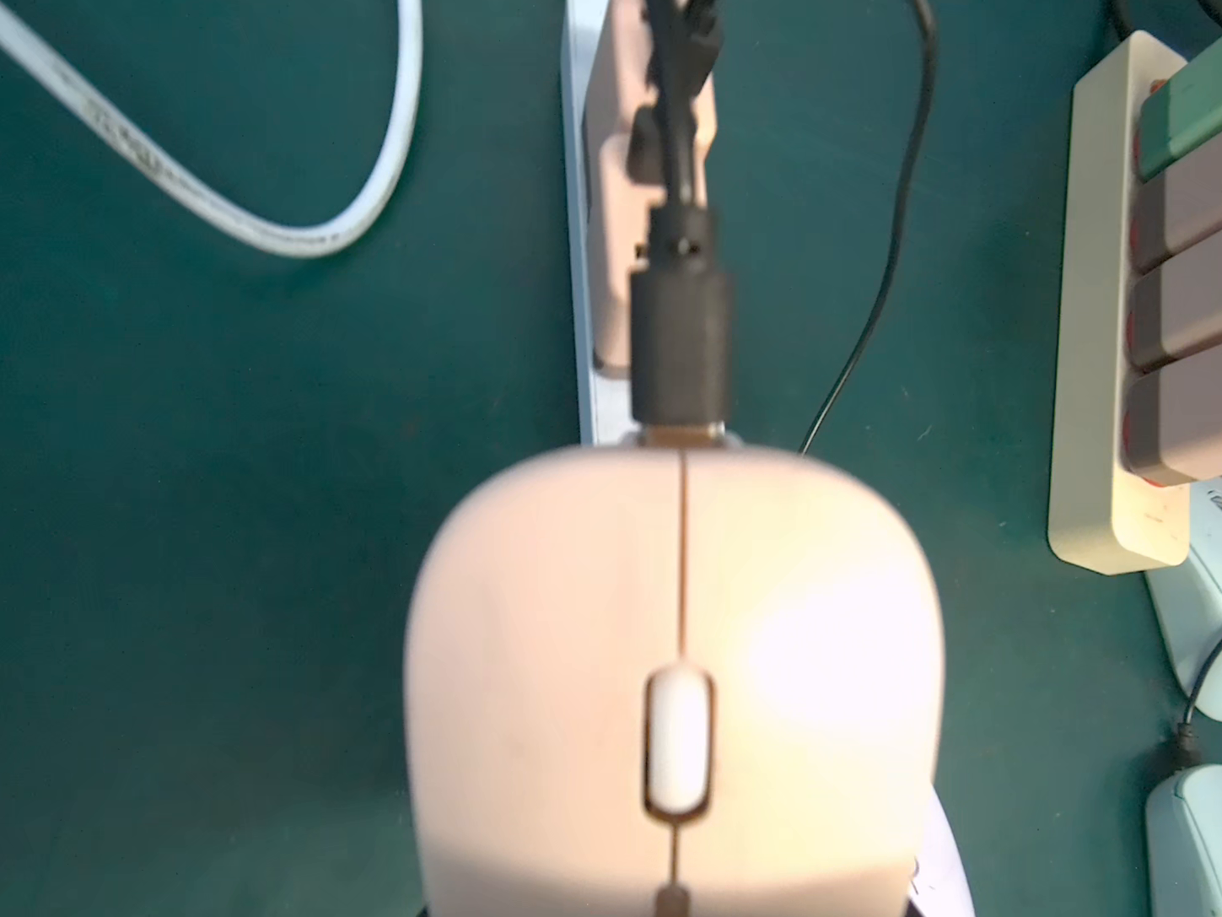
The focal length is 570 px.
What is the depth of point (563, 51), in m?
0.200
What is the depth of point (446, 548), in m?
0.061
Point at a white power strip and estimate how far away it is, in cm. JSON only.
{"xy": [1118, 522], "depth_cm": 22.8}
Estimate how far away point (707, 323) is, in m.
0.071
